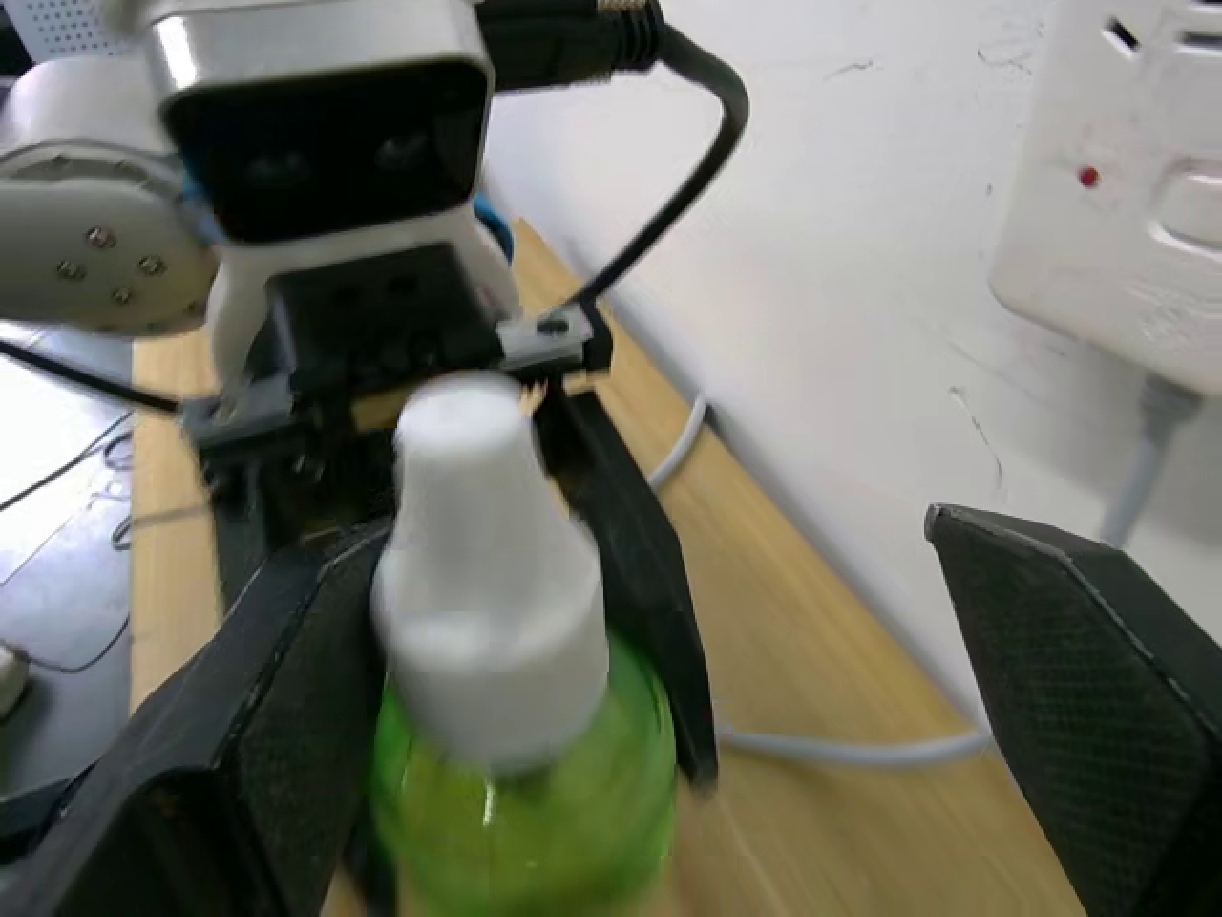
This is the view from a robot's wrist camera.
In standard image coordinates, where y grows downward, which of the green liquid bottle at (524,788) or the white cap at (489,577) has the smaller y value? The white cap
Taking image rows numbered from the top, is the row of the green liquid bottle at (524,788) minus the row of the white cap at (489,577) negative or positive? Positive
